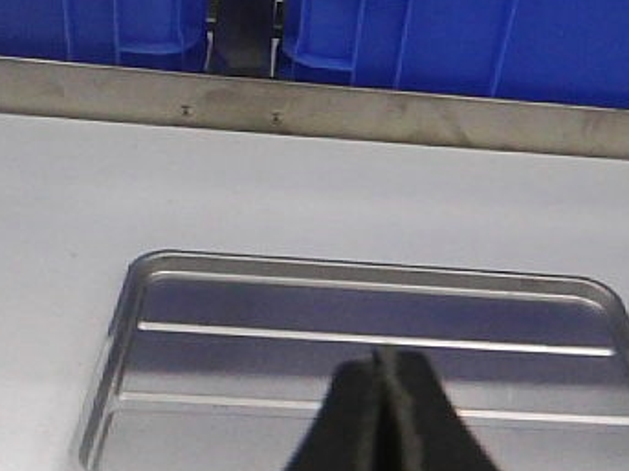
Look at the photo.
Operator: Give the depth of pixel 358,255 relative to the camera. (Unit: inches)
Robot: 18.7 in
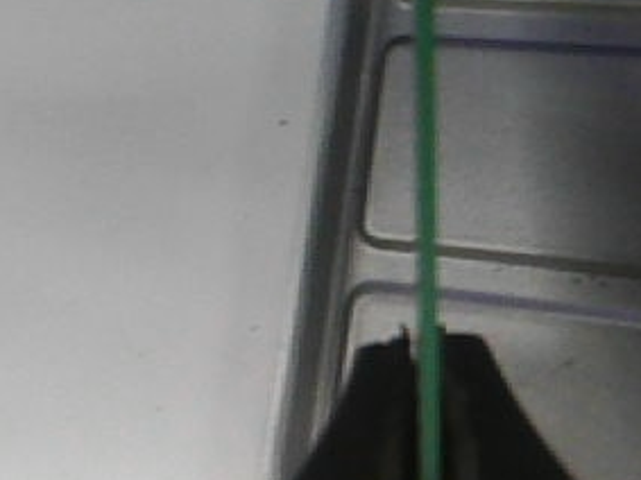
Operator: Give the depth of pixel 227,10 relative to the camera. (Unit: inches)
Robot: 8.5 in
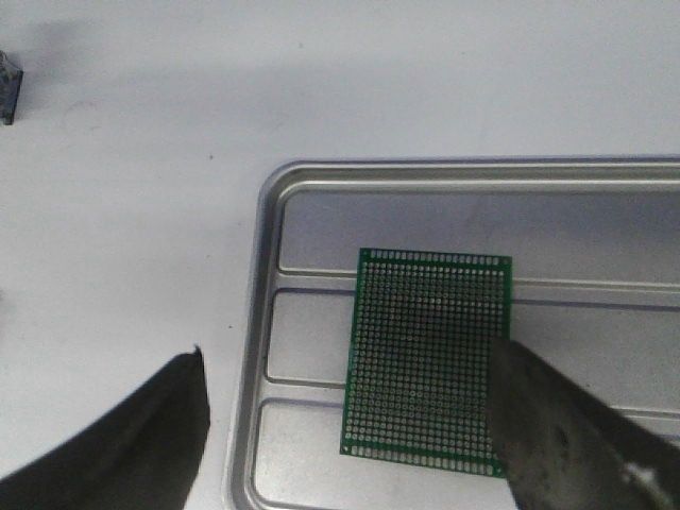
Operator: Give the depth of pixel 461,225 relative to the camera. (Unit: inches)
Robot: 8.5 in
